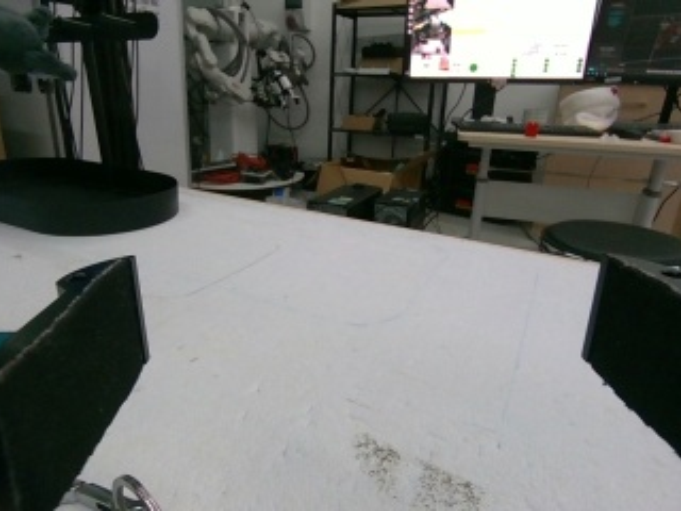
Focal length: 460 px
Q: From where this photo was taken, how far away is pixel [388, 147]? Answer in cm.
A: 323.7 cm
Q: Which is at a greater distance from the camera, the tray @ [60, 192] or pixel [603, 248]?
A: Pixel [603, 248]
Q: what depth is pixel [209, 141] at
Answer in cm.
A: 312.4 cm
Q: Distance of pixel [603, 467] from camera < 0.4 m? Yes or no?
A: Yes
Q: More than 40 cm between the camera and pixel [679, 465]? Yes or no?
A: No
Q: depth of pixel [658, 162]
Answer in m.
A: 1.597 m
